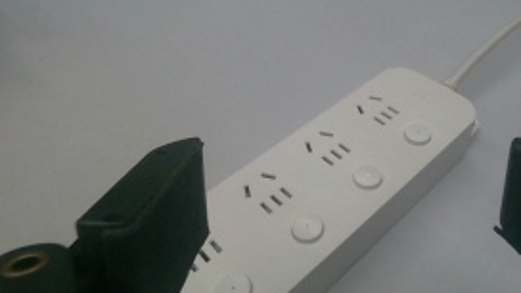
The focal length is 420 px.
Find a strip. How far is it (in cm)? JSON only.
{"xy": [334, 180], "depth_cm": 21.0}
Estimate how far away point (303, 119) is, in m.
0.29
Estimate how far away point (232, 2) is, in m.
0.40
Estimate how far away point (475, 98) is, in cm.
29.6
